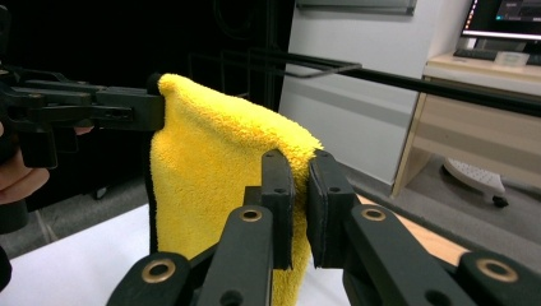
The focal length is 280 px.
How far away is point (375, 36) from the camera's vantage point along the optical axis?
1304mm

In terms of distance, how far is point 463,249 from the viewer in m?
0.44

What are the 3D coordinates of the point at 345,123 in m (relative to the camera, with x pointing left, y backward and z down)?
(-0.430, -1.587, -0.171)

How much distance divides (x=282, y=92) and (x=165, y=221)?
1.71m

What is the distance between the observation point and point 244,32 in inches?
58.40

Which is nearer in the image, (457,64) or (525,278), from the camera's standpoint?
(525,278)

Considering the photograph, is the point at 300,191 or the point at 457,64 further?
the point at 457,64

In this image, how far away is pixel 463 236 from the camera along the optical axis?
4.242 feet

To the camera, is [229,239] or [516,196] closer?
[229,239]

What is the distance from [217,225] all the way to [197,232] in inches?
0.89

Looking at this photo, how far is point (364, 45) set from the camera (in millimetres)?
1354

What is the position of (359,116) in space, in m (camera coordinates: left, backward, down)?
(-0.487, -1.514, -0.198)

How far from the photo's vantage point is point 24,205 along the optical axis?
20.1 cm

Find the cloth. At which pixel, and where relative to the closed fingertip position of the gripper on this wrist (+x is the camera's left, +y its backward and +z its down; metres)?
(218, 172), offset (0.038, -0.048, 0.005)

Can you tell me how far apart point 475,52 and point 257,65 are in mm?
1045

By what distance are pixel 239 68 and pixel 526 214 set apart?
1716 millimetres

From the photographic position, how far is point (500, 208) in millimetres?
1475

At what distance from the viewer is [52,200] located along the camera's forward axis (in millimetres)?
1295
